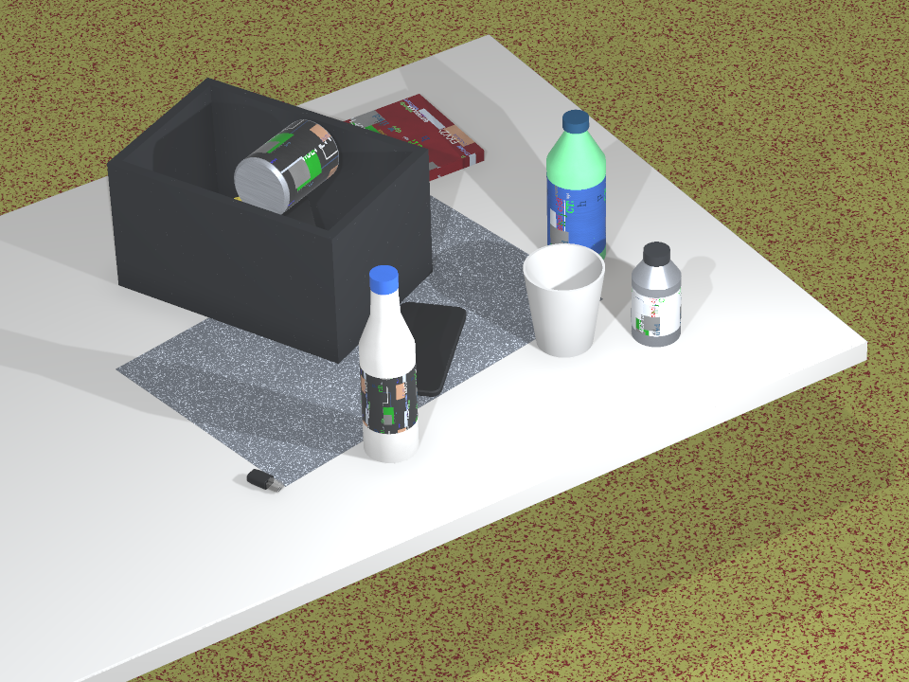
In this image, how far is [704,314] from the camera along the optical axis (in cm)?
434.4

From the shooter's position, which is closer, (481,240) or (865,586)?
(481,240)

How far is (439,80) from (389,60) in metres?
1.325

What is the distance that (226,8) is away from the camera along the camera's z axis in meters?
6.188

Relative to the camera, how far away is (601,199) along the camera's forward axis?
437.4 cm

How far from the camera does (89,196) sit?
4.558 m

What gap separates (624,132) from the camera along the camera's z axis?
231.41 inches

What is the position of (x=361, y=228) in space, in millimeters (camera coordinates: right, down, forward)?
(-103, -123, 4235)

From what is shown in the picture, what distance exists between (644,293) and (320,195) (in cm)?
42.1

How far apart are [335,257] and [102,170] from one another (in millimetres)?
1685

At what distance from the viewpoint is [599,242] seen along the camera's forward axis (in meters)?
4.406

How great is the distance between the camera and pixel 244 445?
4.175 metres

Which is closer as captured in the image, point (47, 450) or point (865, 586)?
point (47, 450)

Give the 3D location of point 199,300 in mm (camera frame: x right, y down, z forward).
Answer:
(-289, -46, 4354)

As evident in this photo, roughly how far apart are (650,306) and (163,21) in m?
2.071

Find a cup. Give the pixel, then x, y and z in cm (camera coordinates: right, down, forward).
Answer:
(563, 296), at (12.0, -4.8, 421.9)

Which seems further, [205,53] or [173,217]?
[205,53]

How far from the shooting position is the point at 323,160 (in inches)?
169.95
